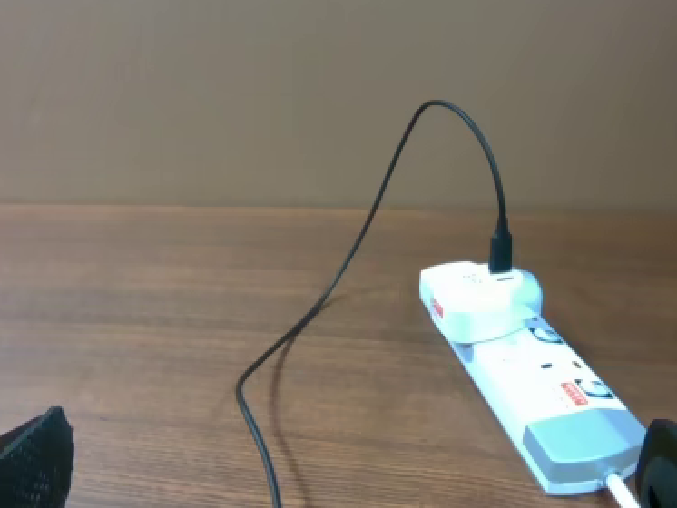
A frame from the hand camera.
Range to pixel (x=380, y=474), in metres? 0.318
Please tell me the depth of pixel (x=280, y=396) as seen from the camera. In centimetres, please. 37.9
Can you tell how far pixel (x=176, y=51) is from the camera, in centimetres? 58.7
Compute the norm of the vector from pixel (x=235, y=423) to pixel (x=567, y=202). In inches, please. 16.1
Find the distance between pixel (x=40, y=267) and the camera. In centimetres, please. 55.4
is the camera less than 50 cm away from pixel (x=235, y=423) yes
